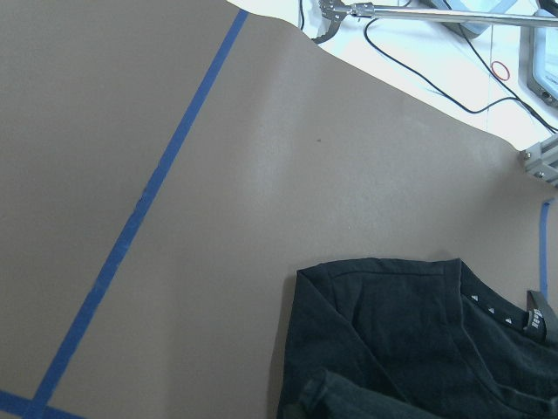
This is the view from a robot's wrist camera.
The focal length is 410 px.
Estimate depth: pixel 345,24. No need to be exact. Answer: 64 centimetres
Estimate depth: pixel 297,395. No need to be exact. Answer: 30 centimetres
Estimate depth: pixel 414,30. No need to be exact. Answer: 69 centimetres
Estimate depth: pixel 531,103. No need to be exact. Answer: 72 centimetres
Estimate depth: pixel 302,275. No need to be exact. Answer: 34 centimetres
